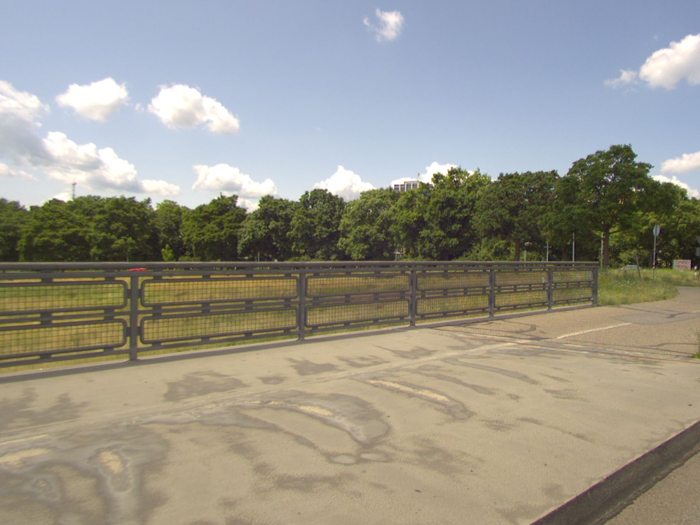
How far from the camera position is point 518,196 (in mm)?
47306

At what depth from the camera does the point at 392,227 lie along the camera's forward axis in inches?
2300

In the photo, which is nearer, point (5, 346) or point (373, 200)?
point (5, 346)

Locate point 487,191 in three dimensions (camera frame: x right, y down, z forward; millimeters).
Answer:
(14165, -7100, 49681)

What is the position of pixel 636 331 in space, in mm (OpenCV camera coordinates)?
(4937, 1132, 8219)

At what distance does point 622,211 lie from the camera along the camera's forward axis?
35692 millimetres

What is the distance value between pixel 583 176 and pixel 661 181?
239 inches

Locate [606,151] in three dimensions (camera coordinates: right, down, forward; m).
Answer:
(20.81, -8.70, 38.62)

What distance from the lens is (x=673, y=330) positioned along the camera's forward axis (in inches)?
332

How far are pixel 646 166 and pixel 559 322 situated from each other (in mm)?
35306

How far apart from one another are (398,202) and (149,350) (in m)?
39.6

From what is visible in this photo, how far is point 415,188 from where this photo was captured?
57991mm

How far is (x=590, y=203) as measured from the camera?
118ft

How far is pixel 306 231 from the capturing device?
75734 mm

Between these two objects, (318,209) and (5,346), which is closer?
(5,346)

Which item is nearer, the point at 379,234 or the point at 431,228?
the point at 431,228

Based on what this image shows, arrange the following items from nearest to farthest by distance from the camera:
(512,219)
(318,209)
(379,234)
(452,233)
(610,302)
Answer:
(610,302), (512,219), (452,233), (379,234), (318,209)

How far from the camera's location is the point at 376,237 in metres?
63.2

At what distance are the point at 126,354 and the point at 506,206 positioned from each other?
115ft

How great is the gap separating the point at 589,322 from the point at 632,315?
1889mm

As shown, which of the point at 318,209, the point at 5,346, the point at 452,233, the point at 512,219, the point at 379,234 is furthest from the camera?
the point at 318,209

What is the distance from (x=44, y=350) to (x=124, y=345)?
24.9 feet

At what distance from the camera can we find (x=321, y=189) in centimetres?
7849
